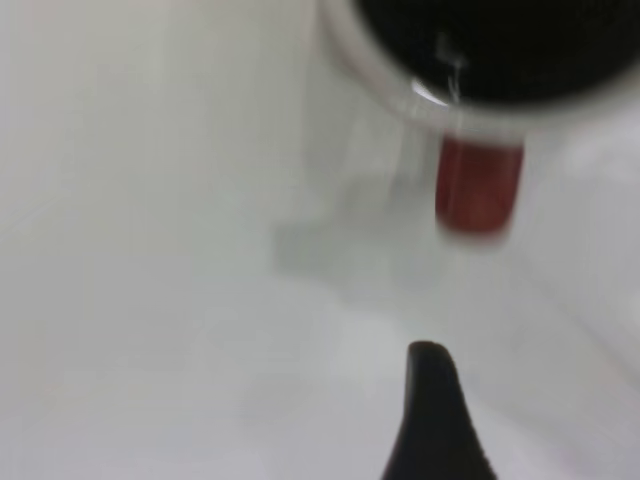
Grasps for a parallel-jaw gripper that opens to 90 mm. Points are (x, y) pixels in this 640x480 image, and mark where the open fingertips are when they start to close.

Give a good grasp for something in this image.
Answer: [[405, 161], [544, 164]]

